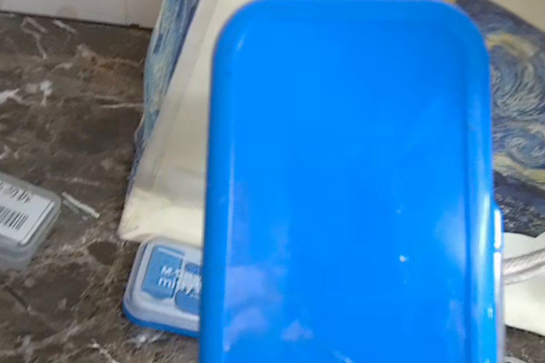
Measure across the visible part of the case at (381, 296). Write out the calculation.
Physical span: about 4.8 cm
Opposite edges: (202, 296), (500, 296)
Span in pixels = 500 - 202 = 298 px
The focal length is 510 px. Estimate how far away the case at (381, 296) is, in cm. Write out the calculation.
Depth = focal length * physical span / span in pixels = 510 * 4.8 / 298 = 8.2 cm
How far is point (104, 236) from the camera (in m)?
0.309
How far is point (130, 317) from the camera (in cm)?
27.5
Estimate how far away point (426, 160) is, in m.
0.084
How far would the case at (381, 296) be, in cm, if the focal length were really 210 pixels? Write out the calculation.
Depth = focal length * physical span / span in pixels = 210 * 4.8 / 298 = 3.4 cm
